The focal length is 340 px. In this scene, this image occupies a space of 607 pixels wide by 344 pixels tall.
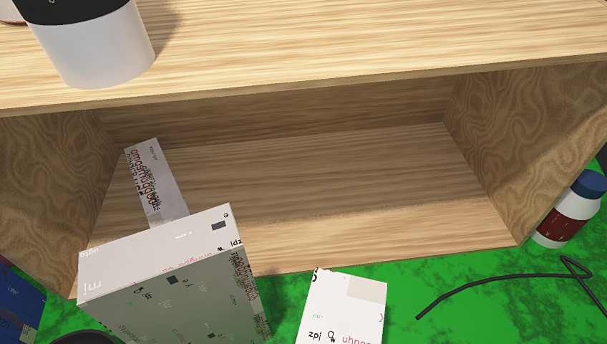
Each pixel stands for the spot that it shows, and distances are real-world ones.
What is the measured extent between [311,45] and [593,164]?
0.48 m

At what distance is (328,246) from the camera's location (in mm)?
410

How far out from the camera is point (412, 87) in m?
0.50

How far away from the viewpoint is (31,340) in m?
0.35

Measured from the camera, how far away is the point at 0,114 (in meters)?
0.20

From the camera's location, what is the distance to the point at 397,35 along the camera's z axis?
0.25 m

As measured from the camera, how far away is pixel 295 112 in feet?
1.68

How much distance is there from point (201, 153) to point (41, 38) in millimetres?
338

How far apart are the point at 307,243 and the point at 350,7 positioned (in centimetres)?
25.8

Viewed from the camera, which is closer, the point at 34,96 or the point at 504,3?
the point at 34,96

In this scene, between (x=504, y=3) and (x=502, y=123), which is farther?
(x=502, y=123)

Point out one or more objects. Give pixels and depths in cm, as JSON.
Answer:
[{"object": "bottle", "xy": [572, 210], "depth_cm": 35.7}, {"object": "box", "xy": [175, 284], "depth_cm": 21.7}]

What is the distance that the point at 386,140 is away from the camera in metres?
0.53

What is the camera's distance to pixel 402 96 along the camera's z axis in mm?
512

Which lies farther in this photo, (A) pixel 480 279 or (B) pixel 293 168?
(B) pixel 293 168

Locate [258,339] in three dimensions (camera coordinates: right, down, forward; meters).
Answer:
(-0.044, 0.162, 0.334)

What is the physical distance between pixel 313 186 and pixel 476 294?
0.754ft

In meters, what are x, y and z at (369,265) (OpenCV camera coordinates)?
(0.076, 0.108, 0.398)
